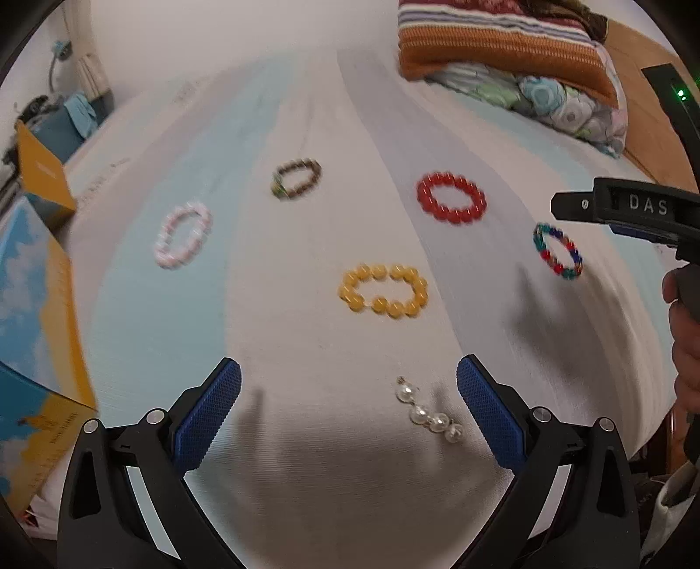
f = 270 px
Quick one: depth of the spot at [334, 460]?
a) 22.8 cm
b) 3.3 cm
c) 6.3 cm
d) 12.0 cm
d) 12.0 cm
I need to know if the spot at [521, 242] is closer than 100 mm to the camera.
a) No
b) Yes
a) No
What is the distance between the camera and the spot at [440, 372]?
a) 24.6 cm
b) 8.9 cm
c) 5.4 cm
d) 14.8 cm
d) 14.8 cm
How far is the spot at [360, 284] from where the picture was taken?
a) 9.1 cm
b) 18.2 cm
b) 18.2 cm
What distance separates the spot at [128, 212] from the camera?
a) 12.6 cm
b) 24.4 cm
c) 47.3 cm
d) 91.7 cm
b) 24.4 cm
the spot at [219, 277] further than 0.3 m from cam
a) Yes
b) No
b) No
